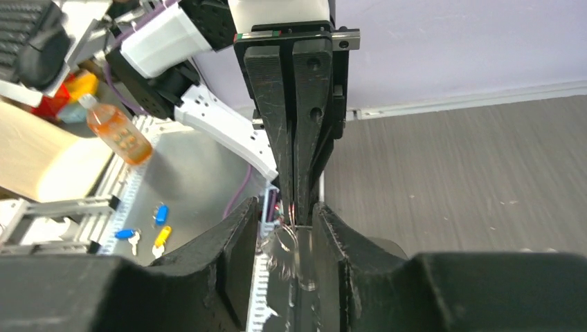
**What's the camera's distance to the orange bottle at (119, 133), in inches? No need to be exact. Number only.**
28

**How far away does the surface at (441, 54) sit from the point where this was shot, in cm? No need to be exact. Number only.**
66

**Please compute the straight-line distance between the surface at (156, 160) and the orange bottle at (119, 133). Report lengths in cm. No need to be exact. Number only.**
12

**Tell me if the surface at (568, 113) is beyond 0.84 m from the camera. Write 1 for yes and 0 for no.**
0

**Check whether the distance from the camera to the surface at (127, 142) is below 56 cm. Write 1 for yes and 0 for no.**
0

